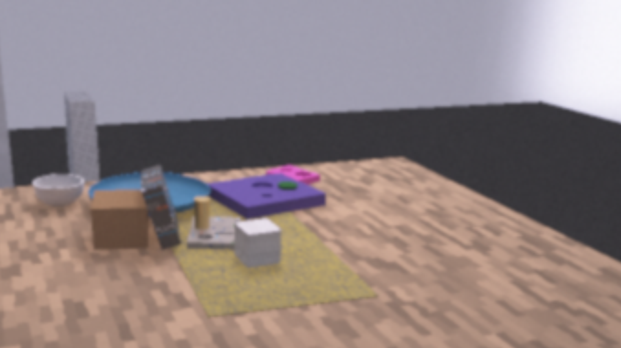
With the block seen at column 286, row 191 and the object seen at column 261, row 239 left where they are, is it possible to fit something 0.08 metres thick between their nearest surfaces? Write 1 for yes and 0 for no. 1
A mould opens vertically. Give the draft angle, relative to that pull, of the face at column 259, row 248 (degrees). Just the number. 0
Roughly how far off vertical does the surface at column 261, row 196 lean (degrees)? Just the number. 86
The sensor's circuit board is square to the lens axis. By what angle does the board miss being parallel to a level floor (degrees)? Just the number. 74
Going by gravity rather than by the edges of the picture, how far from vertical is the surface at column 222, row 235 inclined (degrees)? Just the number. 88
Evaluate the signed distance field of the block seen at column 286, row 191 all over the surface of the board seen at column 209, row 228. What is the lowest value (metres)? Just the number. 0.02
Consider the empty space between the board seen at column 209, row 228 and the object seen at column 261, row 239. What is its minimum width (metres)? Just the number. 0.02
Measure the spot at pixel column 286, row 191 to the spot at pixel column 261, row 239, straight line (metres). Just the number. 0.28
